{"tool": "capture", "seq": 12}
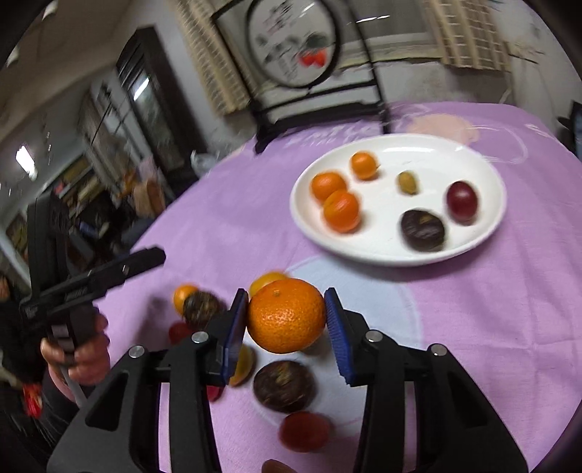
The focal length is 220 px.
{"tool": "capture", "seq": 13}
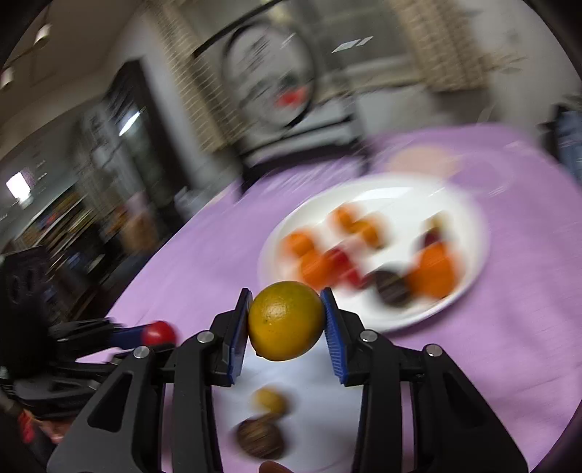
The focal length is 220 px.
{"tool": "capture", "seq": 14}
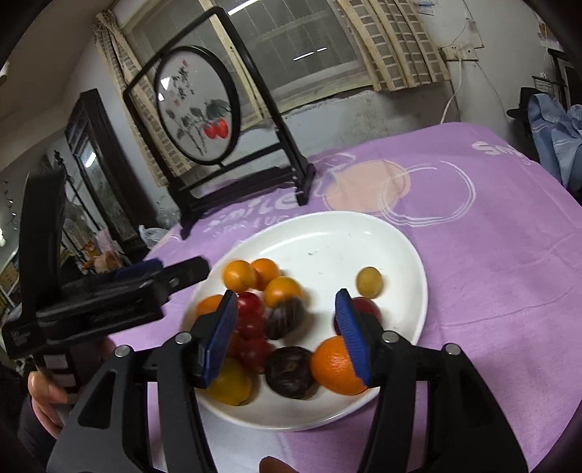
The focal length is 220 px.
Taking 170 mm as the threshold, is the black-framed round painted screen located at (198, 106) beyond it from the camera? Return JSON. {"answer": true}
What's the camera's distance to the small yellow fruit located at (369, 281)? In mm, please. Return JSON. {"answer_mm": 182}
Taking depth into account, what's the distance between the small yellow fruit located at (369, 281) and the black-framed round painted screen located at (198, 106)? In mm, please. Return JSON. {"answer_mm": 447}
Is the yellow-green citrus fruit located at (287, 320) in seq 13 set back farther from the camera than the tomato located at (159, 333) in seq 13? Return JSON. {"answer": false}
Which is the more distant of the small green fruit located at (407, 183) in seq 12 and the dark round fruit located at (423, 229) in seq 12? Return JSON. {"answer": "small green fruit"}
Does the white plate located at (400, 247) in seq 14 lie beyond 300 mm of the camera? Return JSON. {"answer": false}
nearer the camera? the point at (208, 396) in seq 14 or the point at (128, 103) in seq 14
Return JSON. {"answer": "point at (208, 396) in seq 14"}
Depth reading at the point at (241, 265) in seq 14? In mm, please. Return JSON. {"answer_mm": 210}
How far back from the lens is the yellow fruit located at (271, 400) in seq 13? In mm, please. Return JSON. {"answer_mm": 139}
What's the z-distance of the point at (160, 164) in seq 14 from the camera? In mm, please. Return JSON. {"answer_mm": 503}
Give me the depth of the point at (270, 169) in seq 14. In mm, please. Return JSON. {"answer_mm": 466}
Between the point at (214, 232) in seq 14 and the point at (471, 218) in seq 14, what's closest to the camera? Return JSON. {"answer": "point at (471, 218) in seq 14"}
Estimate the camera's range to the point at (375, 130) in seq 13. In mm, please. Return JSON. {"answer_mm": 954}
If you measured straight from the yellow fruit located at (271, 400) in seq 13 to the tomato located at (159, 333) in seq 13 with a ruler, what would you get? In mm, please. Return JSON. {"answer_mm": 99}
